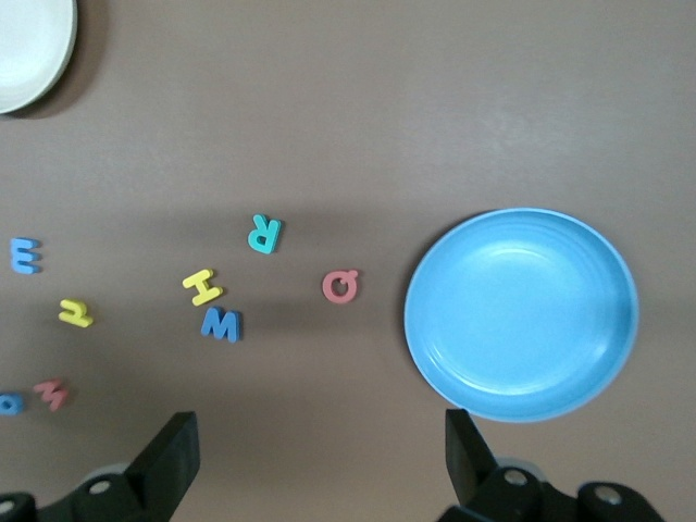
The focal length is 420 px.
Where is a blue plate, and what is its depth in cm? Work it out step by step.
Pixel: (520, 315)
Endpoints: (405, 314), (637, 314)
Size in pixels = 637 - 405 = 232 px
True size ≈ 19.7 cm
Distance from the camera = focal length · true size / size in pixels = 420 · 19.7 / 232 = 35.7 cm
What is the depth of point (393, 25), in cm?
36.3
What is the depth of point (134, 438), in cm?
47.2
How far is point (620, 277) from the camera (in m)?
0.357
